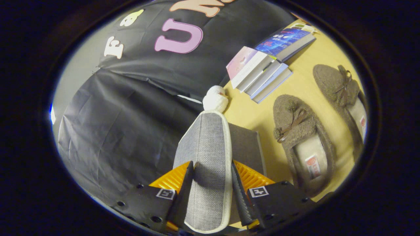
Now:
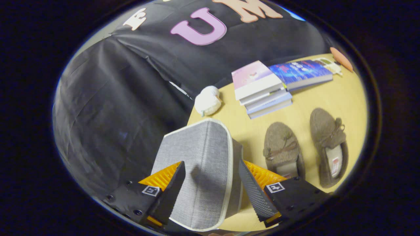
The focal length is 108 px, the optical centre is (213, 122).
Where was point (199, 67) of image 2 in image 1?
[197, 73]
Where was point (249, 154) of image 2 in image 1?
[267, 140]
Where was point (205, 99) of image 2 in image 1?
[211, 99]
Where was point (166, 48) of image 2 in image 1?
[160, 66]
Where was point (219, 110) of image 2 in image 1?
[228, 106]
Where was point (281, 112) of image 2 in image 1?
[285, 85]
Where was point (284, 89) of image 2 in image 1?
[276, 61]
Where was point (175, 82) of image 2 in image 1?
[183, 94]
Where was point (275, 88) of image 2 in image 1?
[266, 63]
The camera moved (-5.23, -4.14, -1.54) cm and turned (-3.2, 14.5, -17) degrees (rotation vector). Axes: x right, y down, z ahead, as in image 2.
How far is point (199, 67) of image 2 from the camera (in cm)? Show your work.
Same point in image 1: (197, 73)
Lens distortion: too large to triangulate
Depth ≈ 67.4 cm
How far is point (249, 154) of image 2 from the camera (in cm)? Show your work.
Same point in image 1: (267, 140)
Lens distortion: too large to triangulate
Depth ≈ 29.9 cm
